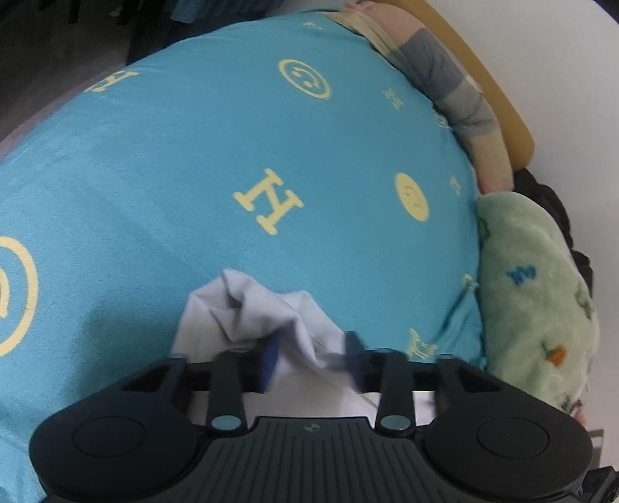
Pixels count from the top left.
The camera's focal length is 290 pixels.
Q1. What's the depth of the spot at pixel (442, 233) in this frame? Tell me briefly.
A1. Looks like 0.399 m.

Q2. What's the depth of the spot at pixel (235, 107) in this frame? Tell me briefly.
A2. Looks like 0.235 m.

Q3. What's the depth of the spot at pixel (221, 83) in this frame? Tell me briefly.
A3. Looks like 0.234 m.

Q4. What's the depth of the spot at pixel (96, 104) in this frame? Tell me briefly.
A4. Looks like 0.161 m.

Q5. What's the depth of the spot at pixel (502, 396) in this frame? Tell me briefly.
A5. Looks like 0.062 m.

